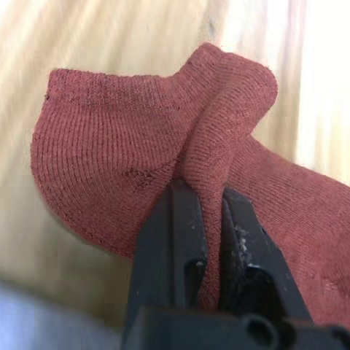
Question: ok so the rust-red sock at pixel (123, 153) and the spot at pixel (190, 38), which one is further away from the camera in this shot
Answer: spot at pixel (190, 38)

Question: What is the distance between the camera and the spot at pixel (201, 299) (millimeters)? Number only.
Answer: 74

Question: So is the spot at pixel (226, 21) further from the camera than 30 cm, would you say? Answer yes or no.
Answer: No.

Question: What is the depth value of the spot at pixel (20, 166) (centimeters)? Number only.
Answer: 10.7

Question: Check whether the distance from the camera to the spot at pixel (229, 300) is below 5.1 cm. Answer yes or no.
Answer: No.

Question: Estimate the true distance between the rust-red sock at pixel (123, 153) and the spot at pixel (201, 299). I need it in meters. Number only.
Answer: 0.053

